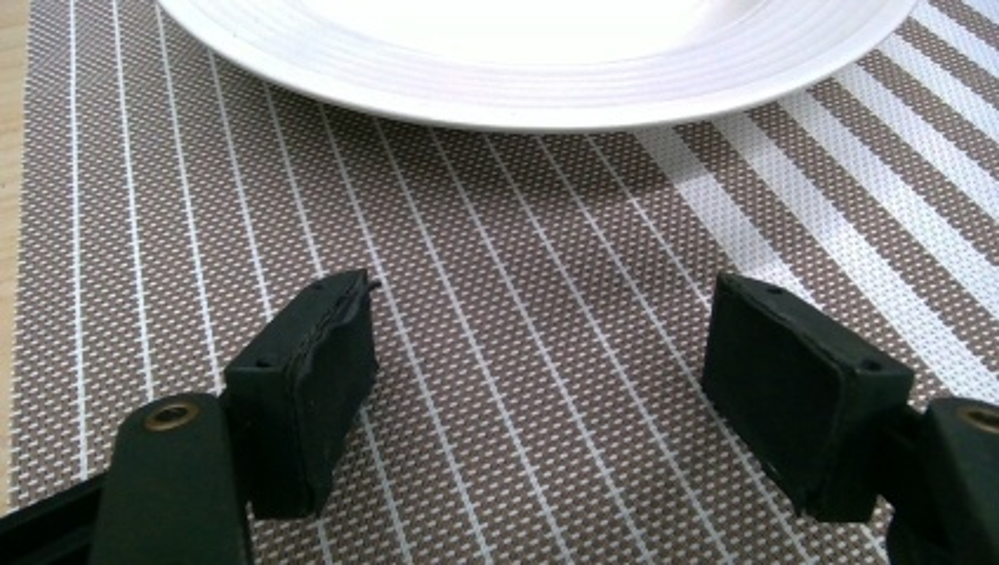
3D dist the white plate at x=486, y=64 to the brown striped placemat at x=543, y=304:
5.6cm
